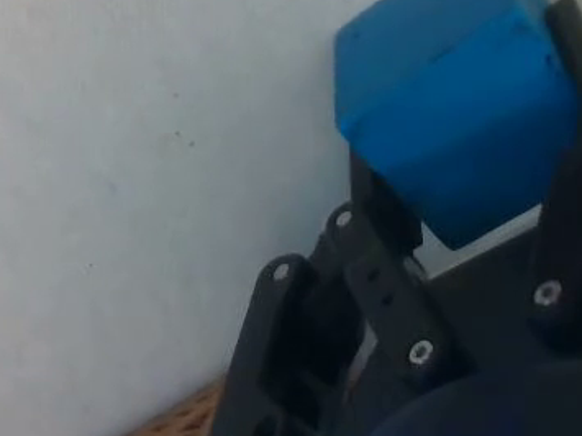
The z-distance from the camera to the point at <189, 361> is 339 mm.
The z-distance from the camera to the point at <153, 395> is 349 mm.
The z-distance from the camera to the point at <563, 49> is 213 mm.
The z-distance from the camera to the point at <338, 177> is 293 mm.
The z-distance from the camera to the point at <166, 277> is 316 mm.
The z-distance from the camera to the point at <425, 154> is 225 mm.
